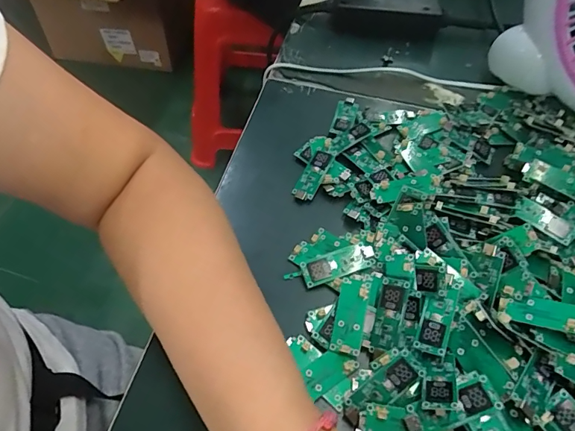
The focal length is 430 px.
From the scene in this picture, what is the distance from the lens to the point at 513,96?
41.7 centimetres

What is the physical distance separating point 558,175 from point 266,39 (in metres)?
0.755

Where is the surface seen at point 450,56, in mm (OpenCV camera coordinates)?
(174, -170, 457)

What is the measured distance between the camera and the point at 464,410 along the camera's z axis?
231 millimetres

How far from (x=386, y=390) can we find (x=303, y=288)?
86 millimetres

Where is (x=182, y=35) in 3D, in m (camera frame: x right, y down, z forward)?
(-0.346, -0.593, 1.410)

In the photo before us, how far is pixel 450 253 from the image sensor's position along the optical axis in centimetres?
28.4

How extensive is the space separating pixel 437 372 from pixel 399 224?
0.330 ft

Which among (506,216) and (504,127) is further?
(504,127)

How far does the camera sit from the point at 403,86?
1.402 feet

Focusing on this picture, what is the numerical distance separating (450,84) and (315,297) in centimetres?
26.8

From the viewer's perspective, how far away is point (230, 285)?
0.768 feet

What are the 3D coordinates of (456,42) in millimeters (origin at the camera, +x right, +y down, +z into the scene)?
(189, -194, 480)

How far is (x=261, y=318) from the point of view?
218 mm

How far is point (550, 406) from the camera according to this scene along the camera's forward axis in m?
0.238

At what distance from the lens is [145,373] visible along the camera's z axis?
0.245 m

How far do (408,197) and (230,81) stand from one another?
1530mm

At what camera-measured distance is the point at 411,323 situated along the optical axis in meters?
0.266

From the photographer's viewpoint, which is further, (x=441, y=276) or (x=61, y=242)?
(x=61, y=242)

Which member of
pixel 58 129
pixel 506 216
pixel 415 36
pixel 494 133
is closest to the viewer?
pixel 58 129

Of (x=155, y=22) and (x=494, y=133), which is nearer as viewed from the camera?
(x=494, y=133)

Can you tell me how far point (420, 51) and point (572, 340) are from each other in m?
0.317

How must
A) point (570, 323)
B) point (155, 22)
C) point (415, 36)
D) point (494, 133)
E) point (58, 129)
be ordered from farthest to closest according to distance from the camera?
point (155, 22)
point (415, 36)
point (494, 133)
point (570, 323)
point (58, 129)
